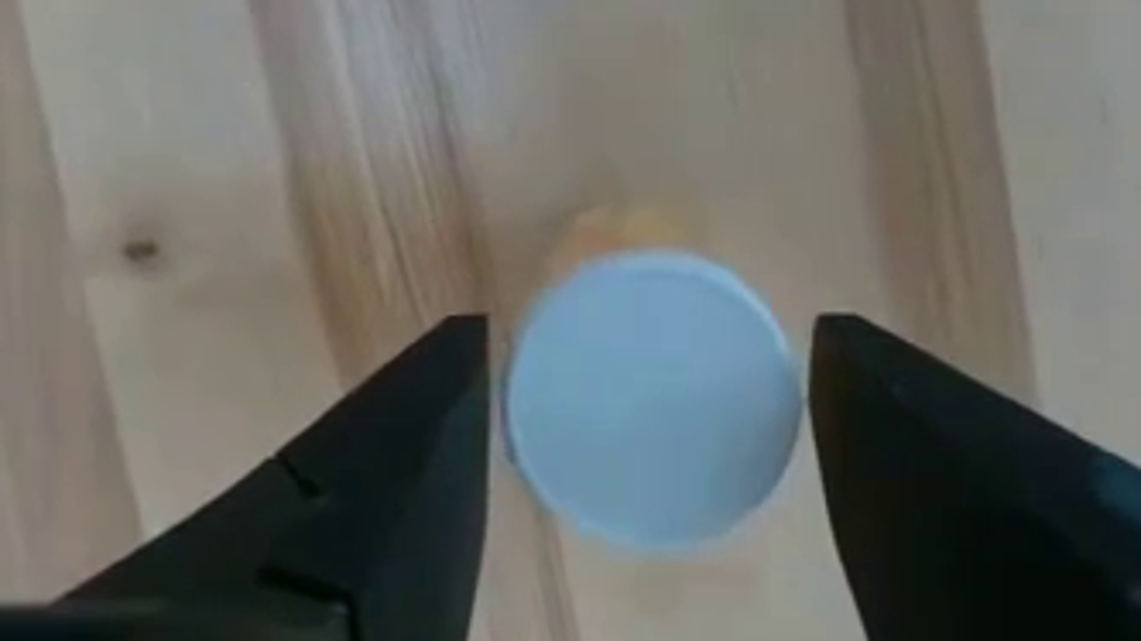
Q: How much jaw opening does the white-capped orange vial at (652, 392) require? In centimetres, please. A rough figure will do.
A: To grasp the white-capped orange vial at (652, 392), the gripper must open about 3 centimetres.
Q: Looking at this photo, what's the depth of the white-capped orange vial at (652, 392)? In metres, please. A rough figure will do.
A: The white-capped orange vial at (652, 392) is at a depth of 0.09 metres.
